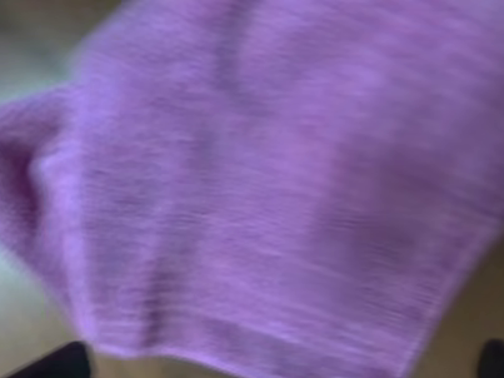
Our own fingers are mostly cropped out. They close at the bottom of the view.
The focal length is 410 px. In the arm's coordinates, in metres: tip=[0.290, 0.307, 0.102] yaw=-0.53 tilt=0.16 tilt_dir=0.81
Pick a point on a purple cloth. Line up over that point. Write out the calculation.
Purple cloth: at (294, 218)
Going straight down, the gripper lands at: (270, 232)
Gap right in the picture: about 0.011 m
Gap up in the picture: about 0.007 m
Picture right, in the arm's axes = (cos(yaw), sin(yaw)) = (cos(-0.53), sin(-0.53)) = (0.863, -0.506)
Picture up, in the arm's axes = (-sin(yaw), cos(yaw)) = (0.506, 0.863)
Move = gap right * picture right + gap up * picture up = 0.011 * (0.863, -0.506) + 0.007 * (0.506, 0.863) = (0.013, 0.000) m
Target = tip + move = (0.290, 0.307) + (0.013, 0.000) = (0.303, 0.307) m
Distance to move = sqrt(0.013^2 + 0.000^2) = 0.013 m
Lined up before moving (within 0.02 m)? 0.013 < 0.02, so yes
